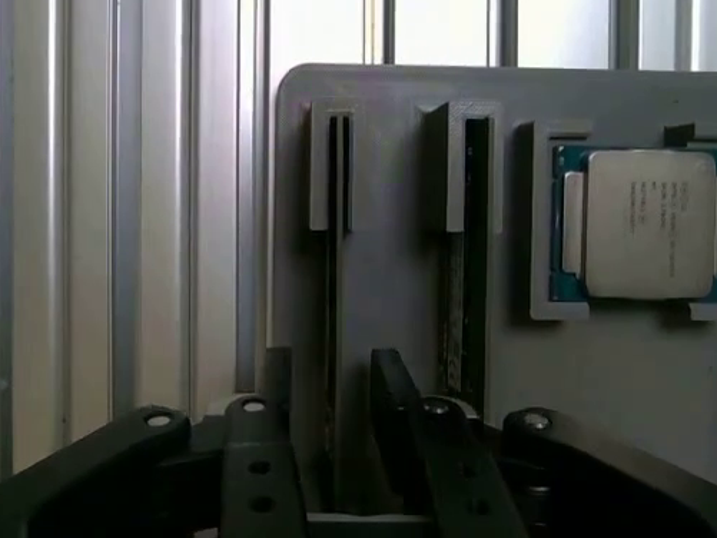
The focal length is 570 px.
<question>How much is the width of the square silver processor?
Options: 0.7 in | 3.2 in | 0.3 in | 1.5 in</question>
<answer>1.5 in</answer>
